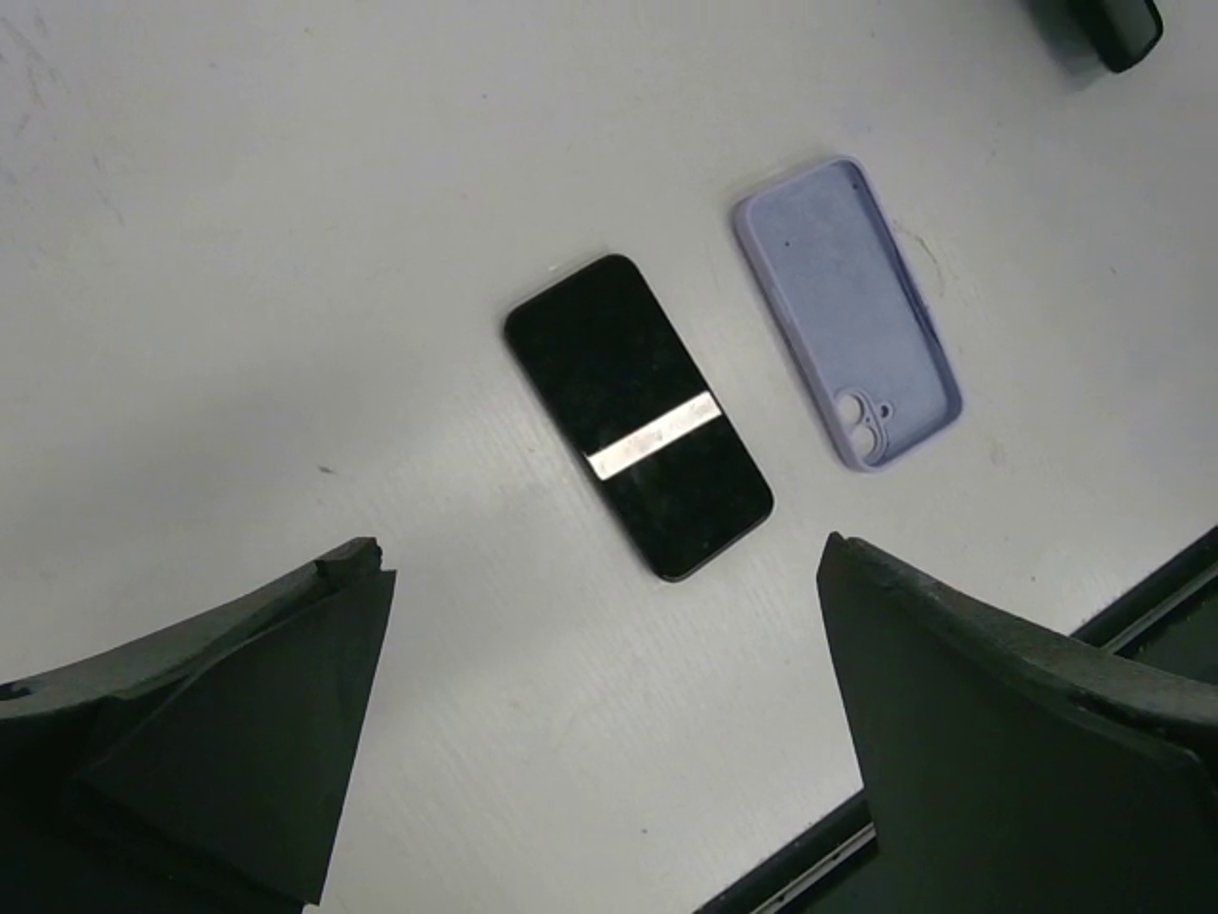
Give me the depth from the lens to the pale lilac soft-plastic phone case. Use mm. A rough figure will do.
It's roughly 376 millimetres from the lens.

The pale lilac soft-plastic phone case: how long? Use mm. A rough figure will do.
That's around 152 millimetres.

